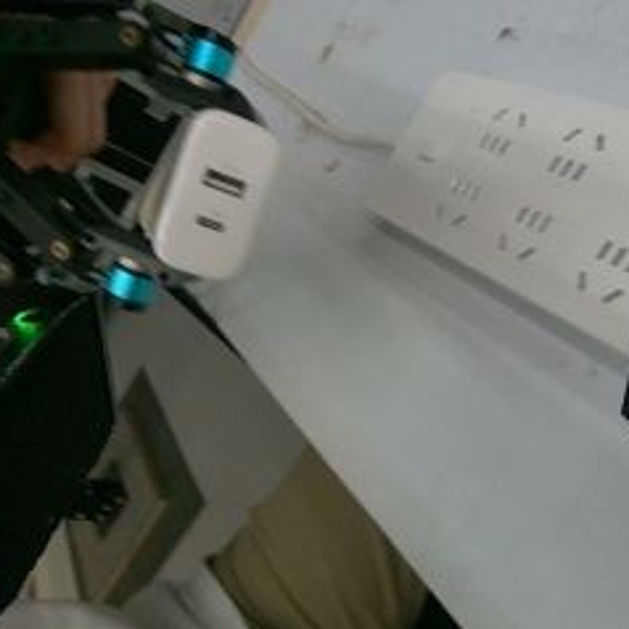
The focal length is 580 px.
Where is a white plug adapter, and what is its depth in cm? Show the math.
Location: (215, 165)
Edges: (177, 269), (238, 117)
Size in the image = sqrt((238 - 177)^2 + (269 - 117)^2) = 164 px
Real size: about 4.7 cm
Distance = focal length * real size / size in the image = 580 * 4.7 / 164 = 16.6 cm
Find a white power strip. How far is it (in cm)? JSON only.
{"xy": [598, 202], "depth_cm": 22.8}
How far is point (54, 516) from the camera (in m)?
0.08
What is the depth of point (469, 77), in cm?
29.6
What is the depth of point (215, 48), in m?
0.18
